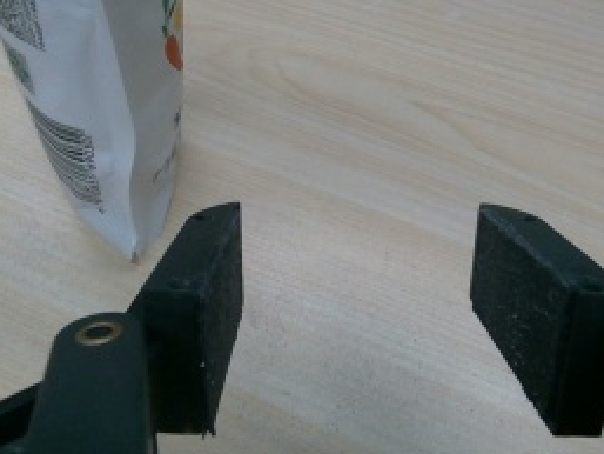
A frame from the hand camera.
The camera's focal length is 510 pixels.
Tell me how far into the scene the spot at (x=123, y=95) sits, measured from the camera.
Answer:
Its depth is about 0.131 m.
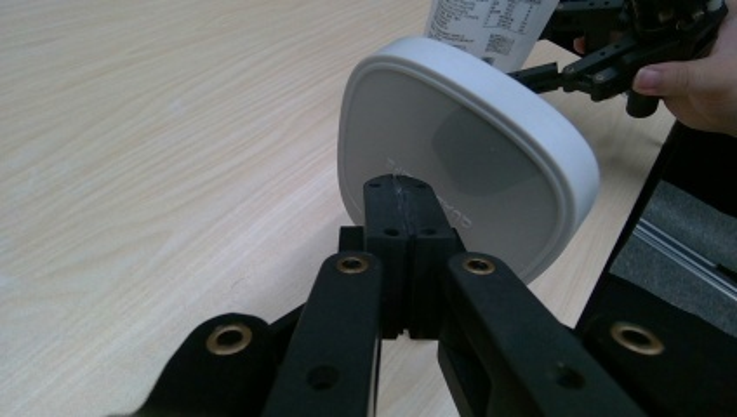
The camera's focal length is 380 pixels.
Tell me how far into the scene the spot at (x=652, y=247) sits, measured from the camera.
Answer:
Its depth is about 1.181 m.
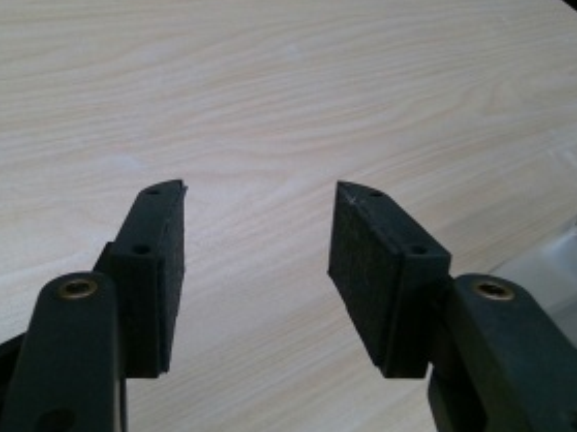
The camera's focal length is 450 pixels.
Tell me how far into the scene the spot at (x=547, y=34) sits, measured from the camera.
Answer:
Its depth is about 0.514 m.
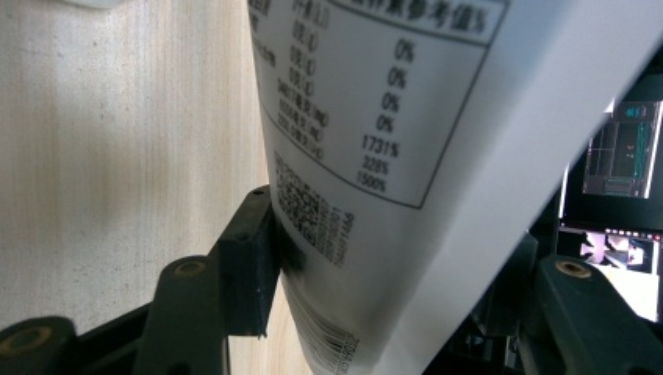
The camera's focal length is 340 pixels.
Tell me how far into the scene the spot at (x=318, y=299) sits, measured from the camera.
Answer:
Its depth is about 0.078 m.
